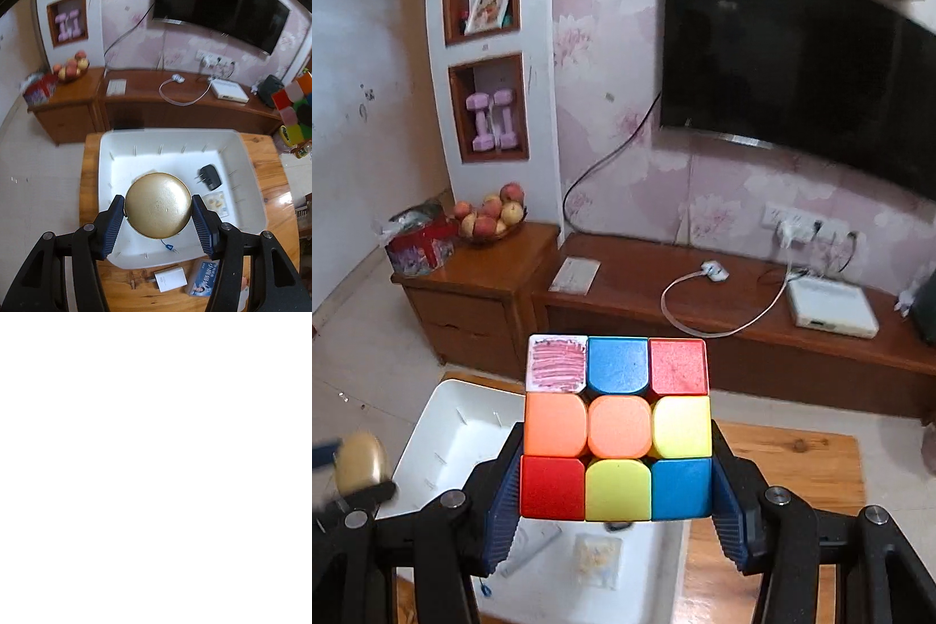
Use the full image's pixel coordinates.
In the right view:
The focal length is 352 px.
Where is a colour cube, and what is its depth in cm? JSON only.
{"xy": [617, 429], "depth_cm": 10.0}
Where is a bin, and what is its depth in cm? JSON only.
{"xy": [452, 420], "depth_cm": 41.1}
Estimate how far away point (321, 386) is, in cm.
119.3
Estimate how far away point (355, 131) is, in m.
1.348
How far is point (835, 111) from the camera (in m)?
0.705
